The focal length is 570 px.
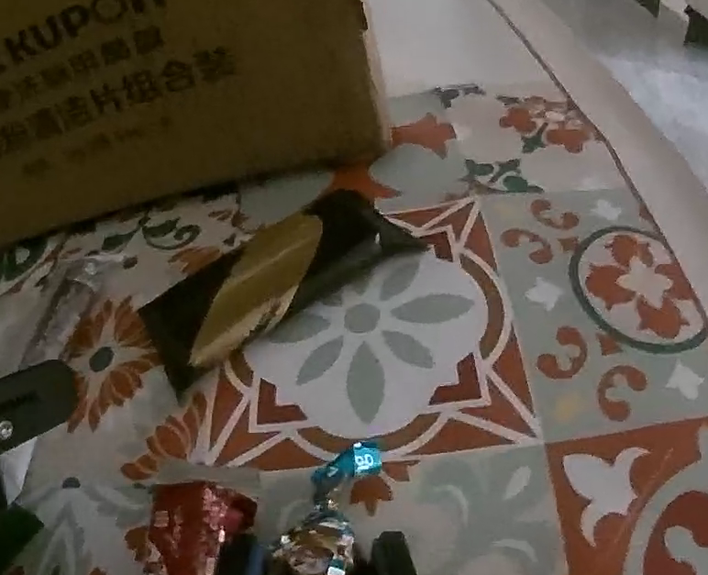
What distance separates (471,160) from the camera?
0.715 ft

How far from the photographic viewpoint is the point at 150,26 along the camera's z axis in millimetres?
173

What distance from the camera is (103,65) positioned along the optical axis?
0.181 m

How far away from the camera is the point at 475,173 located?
0.211m

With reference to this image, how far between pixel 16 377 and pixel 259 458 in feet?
0.227

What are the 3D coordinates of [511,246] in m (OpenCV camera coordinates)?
(0.051, -0.015, 0.182)

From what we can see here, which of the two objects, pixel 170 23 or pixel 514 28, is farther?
pixel 514 28

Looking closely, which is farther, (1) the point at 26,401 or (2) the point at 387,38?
(2) the point at 387,38

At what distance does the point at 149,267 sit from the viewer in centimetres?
20.9

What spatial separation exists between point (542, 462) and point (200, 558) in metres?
0.085

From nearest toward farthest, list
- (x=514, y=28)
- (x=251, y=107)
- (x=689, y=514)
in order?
(x=689, y=514) → (x=251, y=107) → (x=514, y=28)

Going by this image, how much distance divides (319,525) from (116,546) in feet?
0.221

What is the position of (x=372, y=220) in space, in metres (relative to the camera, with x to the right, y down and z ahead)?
(0.006, -0.022, 0.187)

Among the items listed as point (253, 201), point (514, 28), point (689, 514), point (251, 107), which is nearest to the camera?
point (689, 514)

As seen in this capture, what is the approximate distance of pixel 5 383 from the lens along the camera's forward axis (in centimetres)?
12.2

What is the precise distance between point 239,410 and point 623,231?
13.9 cm

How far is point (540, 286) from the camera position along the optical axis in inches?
6.62

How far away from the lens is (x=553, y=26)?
30.4cm

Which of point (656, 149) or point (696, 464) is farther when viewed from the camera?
point (656, 149)

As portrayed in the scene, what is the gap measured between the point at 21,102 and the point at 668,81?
2.031 meters

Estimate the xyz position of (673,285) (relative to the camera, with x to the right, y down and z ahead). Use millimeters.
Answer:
(101, -5, 160)

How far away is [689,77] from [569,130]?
6.458ft

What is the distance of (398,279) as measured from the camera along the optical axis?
0.589 ft
